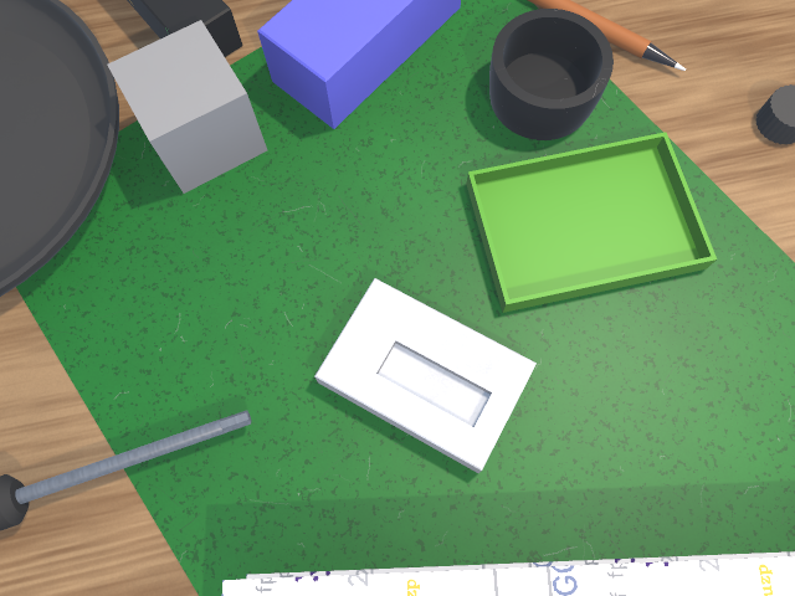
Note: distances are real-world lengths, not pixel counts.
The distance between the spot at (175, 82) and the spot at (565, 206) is 15.9 cm.
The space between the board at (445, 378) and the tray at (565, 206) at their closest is 1.5 cm.
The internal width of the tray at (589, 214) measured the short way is 5.4 cm.
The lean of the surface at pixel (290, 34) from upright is 90°.
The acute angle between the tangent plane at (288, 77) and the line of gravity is 0°.
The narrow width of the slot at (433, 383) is 1.4 cm.
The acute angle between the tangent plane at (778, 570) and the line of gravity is 90°.
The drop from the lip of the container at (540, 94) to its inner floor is 2.1 cm.
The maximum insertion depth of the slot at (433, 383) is 0.4 cm.
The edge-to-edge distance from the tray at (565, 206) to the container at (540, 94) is 1.1 cm.
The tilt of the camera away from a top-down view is 19°.
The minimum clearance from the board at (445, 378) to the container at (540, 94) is 8.8 cm.
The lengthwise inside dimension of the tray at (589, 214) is 8.0 cm.
